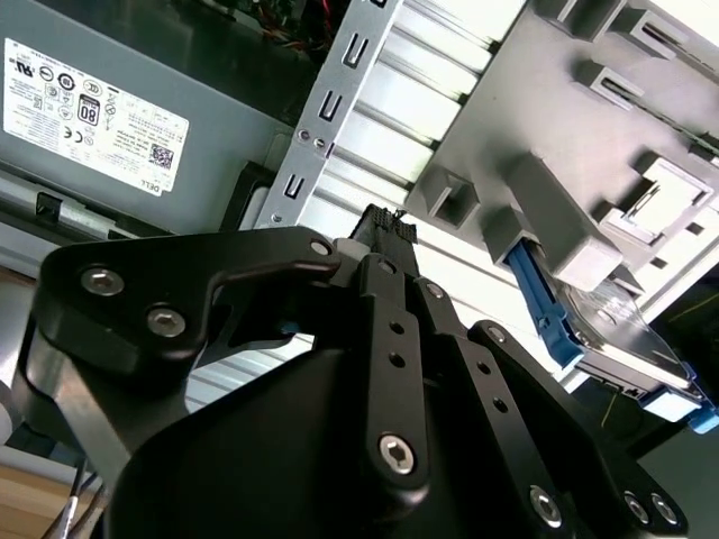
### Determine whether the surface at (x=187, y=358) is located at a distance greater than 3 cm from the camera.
Yes

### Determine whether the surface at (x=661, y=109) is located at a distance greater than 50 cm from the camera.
No

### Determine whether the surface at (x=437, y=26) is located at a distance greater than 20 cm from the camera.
Yes

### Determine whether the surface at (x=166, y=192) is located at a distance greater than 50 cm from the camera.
No

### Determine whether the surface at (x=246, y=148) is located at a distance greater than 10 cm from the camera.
Yes

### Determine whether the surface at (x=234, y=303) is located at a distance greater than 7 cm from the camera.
Yes

